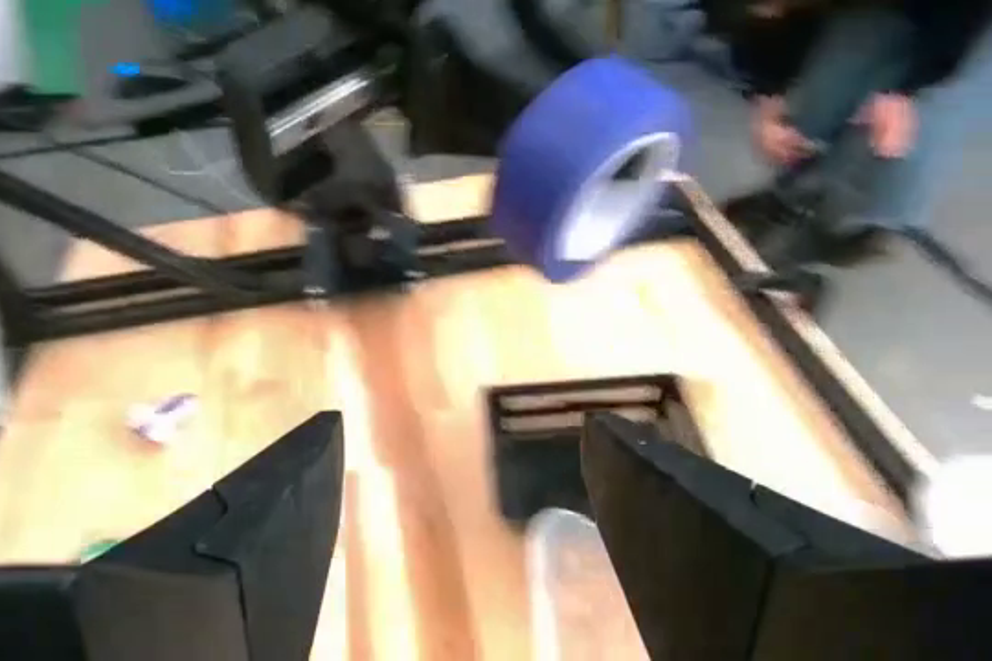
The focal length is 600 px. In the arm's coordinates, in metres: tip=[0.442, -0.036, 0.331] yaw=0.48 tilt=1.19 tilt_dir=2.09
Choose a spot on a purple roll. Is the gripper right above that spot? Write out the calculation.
Purple roll: at (588, 156)
Spot straight below the gripper: below the image
Offset right in the image ≈ 0.035 m
Offset up in the image ≈ 0.073 m
Image right, in the arm's axes = (cos(yaw), sin(yaw)) = (cos(0.48), sin(0.48)) = (0.887, 0.462)
Image up, in the arm's axes = (-sin(yaw), cos(yaw)) = (-0.462, 0.887)
Move = offset right * image right + offset up * image up = 0.035 * (0.887, 0.462) + 0.073 * (-0.462, 0.887) = (-0.003, 0.081) m
New position = tip + move = (0.442, -0.036) + (-0.003, 0.081) = (0.439, 0.045) m
Distance to move = sqrt((-0.003)^2 + 0.081^2) = 0.081 m
Lined up (within 0.02 m)? 0.081 >= 0.02, so no
